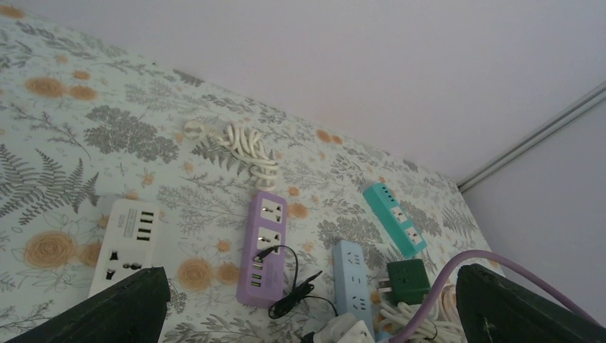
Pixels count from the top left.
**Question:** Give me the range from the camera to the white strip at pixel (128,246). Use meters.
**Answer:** 0.320

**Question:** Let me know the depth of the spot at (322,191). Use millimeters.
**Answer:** 592

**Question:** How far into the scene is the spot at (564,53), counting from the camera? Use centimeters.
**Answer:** 64.7

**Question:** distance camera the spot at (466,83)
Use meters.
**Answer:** 0.679

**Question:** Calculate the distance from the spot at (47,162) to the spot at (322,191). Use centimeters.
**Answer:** 41.2

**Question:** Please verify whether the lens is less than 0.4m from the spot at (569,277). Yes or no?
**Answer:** No

